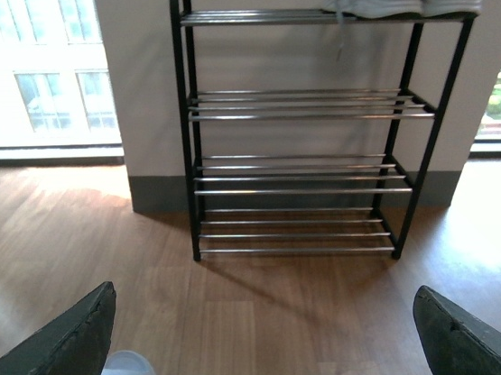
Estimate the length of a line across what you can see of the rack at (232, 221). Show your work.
Real size ≈ 49.9 cm
Edge pixels: (181, 126), (435, 144)
Size in the image = √((435 − 181)² + (144 − 126)²) = 255 px
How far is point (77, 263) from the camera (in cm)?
86.2
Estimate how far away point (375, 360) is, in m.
0.644
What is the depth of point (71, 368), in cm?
7.6
